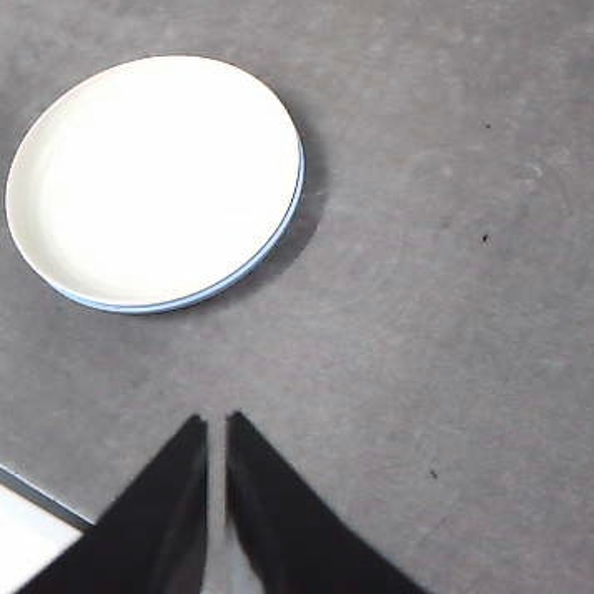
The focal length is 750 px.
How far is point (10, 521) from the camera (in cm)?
43.3
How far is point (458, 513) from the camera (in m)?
0.377
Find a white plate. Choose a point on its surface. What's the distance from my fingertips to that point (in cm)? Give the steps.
Where the fingertips would meet: pixel (218, 438), depth ≈ 12.3 cm
White plate: pixel (153, 180), depth ≈ 52.7 cm
Forward = object depth - fingertip depth = 52.7 - 12.3 = 40.4 cm
Right of the fingertips ≈ -4.3 cm
Down from the fingertips ≈ -8.5 cm
Total distance = √(forward² + right² + down²) = √(40.4² + (-4.3)² + (-8.5)²) = 41.5 cm
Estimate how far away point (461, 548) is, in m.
0.369
